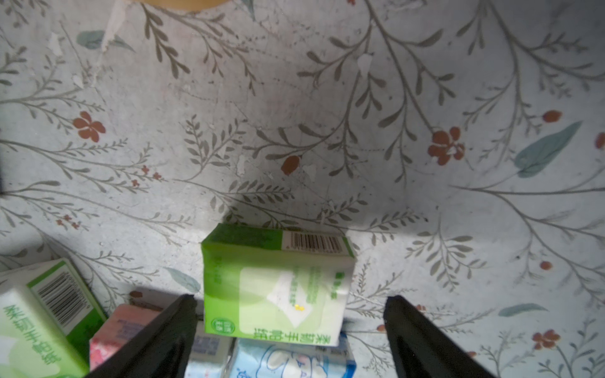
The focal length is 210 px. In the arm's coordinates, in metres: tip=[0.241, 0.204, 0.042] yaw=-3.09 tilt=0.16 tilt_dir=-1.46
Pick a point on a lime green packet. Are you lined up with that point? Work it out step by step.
Lime green packet: at (278, 276)
Going straight down, the gripper lands at: (294, 293)
Offset right in the picture ≈ -0.009 m
Offset up in the picture ≈ 0.009 m
Picture right, in the arm's axes = (cos(yaw), sin(yaw)) = (cos(-3.09), sin(-3.09)) = (-0.999, -0.052)
Picture up, in the arm's axes = (-sin(yaw), cos(yaw)) = (0.052, -0.999)
Move = offset right × picture right + offset up × picture up = -0.009 × (-0.999, -0.052) + 0.009 × (0.052, -0.999) = (0.009, -0.009) m
New position = tip + move = (0.241, 0.204) + (0.009, -0.009) = (0.250, 0.195) m
Length of the move = √(0.009² + (-0.009)²) = 0.013 m
Lined up (within 0.02 m)? 0.013 < 0.02, so yes
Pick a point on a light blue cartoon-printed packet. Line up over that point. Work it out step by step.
Light blue cartoon-printed packet: at (261, 358)
Going straight down, the gripper lands at: (294, 293)
Offset right in the picture ≈ -0.018 m
Offset up in the picture ≈ -0.047 m
Picture right, in the arm's axes = (cos(yaw), sin(yaw)) = (cos(-3.09), sin(-3.09)) = (-0.999, -0.052)
Picture up, in the arm's axes = (-sin(yaw), cos(yaw)) = (0.052, -0.999)
Move = offset right × picture right + offset up × picture up = -0.018 × (-0.999, -0.052) + (-0.047) × (0.052, -0.999) = (0.016, 0.048) m
New position = tip + move = (0.241, 0.204) + (0.016, 0.048) = (0.257, 0.252) m
Length of the move = √(0.016² + 0.048²) = 0.051 m
Lined up to begin with (within 0.02 m)? 0.051 ≥ 0.02, so no
